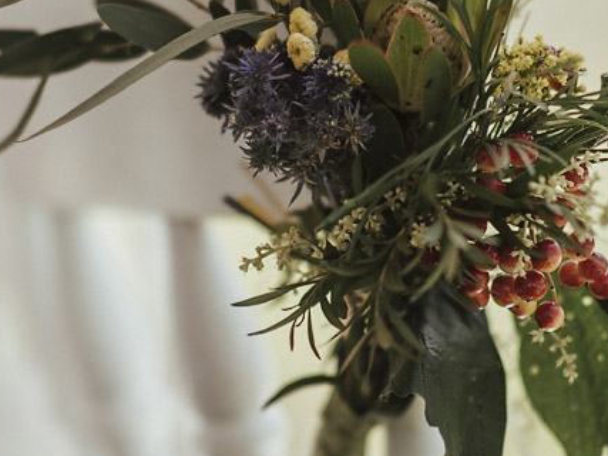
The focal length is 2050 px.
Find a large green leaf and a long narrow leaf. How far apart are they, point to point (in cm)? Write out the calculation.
Large green leaf: at (464, 439), depth ≈ 68.9 cm
Long narrow leaf: at (158, 61), depth ≈ 70.0 cm
Difference across the image ≈ 16.4 cm
Depth difference = 70.0 - 68.9 = 1.1 cm
Straight-line distance = √(difference across the image² + depth difference²) = √(16.4² + 1.1²) = 16.4 cm
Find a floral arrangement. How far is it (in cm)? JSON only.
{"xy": [388, 164], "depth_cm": 71.8}
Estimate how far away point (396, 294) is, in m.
0.725
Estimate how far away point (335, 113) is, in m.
0.698
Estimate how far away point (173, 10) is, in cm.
78.1
